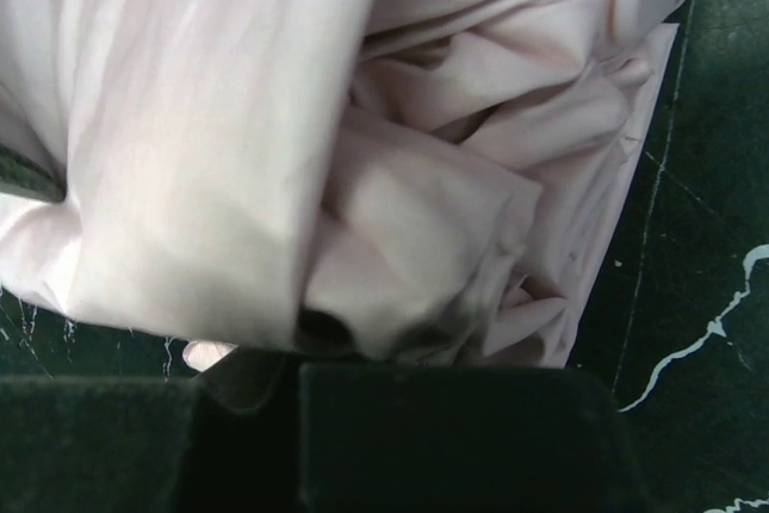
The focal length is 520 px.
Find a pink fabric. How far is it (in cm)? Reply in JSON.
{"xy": [334, 118], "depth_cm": 5.8}
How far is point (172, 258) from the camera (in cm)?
6.5
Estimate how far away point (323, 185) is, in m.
0.060
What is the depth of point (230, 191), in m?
0.061
